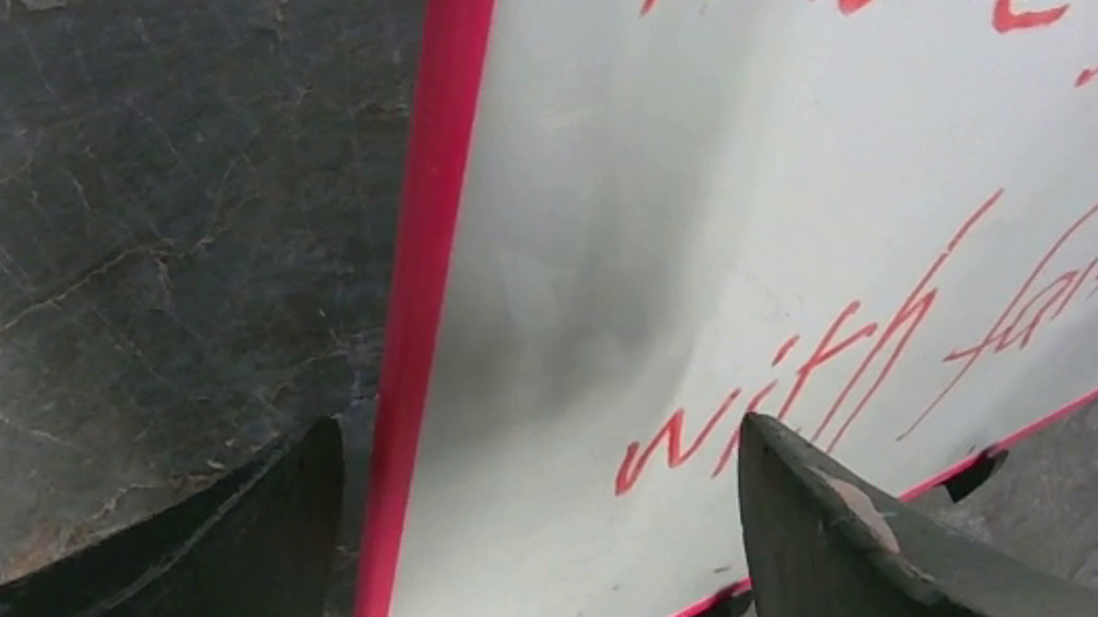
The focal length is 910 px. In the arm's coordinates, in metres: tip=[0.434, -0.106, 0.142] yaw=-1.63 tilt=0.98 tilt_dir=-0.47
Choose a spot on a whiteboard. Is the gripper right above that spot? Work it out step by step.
Whiteboard: at (586, 279)
Spot straight below the gripper: (515, 433)
Error right in the picture: about 0.001 m
Error up in the picture: about 0.025 m
Picture right, in the arm's axes = (cos(yaw), sin(yaw)) = (cos(-1.63), sin(-1.63)) = (-0.059, -0.998)
Picture up, in the arm's axes = (-sin(yaw), cos(yaw)) = (0.998, -0.059)
Move = error right * picture right + error up * picture up = 0.001 * (-0.059, -0.998) + 0.025 * (0.998, -0.059) = (0.025, -0.002) m
Target = tip + move = (0.434, -0.106) + (0.025, -0.002) = (0.459, -0.108) m
Length of the move = sqrt(0.025^2 + (-0.002)^2) = 0.025 m
Lined up (within 0.02 m)? 0.025 >= 0.02, so no
